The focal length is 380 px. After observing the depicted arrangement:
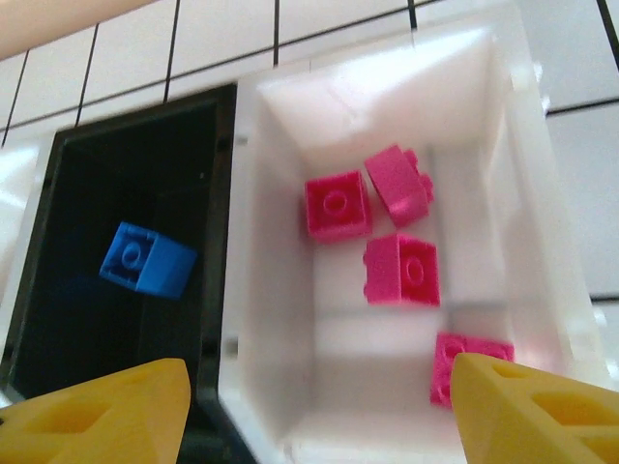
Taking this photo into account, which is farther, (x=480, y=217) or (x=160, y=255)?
(x=160, y=255)

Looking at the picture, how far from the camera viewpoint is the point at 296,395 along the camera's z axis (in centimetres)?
17.7

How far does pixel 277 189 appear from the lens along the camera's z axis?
183mm

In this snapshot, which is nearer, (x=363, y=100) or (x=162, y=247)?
(x=363, y=100)

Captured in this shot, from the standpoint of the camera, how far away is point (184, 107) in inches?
7.43

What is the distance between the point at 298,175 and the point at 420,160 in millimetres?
70

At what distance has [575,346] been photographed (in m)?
0.106

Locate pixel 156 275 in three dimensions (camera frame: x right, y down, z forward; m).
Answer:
(-0.088, 0.023, 0.219)

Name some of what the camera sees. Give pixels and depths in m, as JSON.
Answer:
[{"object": "pink bin", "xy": [542, 242], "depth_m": 0.119}]

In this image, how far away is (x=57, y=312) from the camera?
0.199m

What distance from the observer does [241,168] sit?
16.4 centimetres

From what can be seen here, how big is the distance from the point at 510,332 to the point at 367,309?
0.226 feet

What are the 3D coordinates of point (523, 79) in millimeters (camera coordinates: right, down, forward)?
(76, -56, 134)

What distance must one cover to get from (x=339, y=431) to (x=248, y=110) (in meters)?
0.144

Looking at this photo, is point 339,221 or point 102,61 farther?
point 102,61

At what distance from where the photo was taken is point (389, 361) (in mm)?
193

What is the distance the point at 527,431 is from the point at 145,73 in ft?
1.205

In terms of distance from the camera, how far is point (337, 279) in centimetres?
21.4
